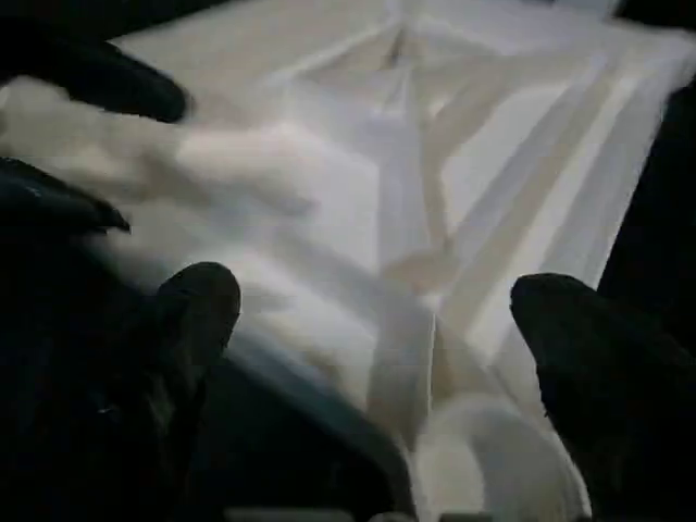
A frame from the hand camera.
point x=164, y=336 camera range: 7.1 cm
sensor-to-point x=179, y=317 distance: 7.5 cm
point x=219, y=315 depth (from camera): 9.0 cm
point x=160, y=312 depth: 7.6 cm
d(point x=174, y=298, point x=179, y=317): 0.6 cm
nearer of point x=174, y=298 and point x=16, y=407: Point x=174, y=298
